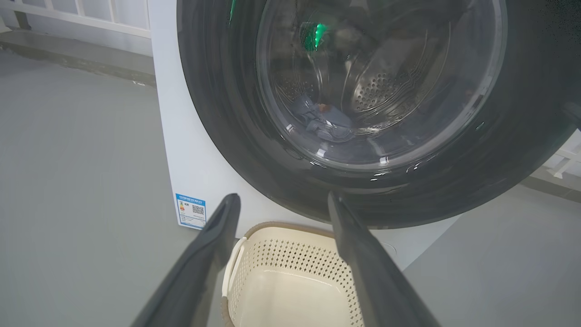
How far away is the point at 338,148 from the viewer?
0.391 m

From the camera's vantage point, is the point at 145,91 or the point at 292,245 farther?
the point at 145,91

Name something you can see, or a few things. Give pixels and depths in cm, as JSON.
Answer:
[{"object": "white railing", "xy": [91, 21], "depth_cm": 99.3}, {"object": "basket", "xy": [291, 254], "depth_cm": 49.4}, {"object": "blue label", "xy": [191, 210], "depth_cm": 48.9}, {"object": "white washing machine", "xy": [181, 150], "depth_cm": 39.5}]

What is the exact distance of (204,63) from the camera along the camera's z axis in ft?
0.901

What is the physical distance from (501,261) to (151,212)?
3.449 ft

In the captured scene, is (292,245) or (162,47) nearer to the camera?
(162,47)

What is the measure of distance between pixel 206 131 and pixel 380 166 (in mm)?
286

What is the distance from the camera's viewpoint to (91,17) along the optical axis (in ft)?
3.216

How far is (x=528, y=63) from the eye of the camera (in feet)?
0.781

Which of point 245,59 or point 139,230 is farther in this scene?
point 139,230

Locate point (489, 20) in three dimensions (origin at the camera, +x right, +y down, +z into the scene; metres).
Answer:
(0.228, -0.159, 0.239)

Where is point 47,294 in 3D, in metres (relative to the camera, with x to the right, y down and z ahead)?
(-0.447, 0.249, 0.375)

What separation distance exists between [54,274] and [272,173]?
0.476m

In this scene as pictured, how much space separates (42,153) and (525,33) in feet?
3.544

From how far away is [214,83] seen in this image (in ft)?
0.966

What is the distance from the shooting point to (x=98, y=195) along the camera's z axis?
22.17 inches

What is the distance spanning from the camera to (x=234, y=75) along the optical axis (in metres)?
0.297

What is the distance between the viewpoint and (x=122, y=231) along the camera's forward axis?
19.88 inches
